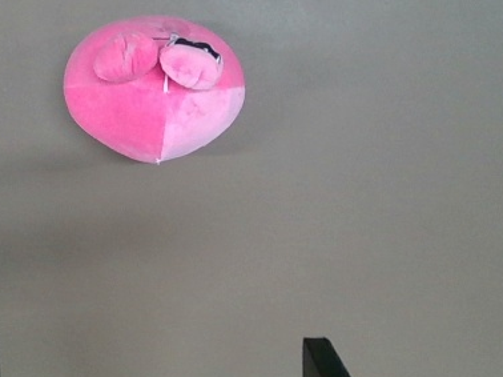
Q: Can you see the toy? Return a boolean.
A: True
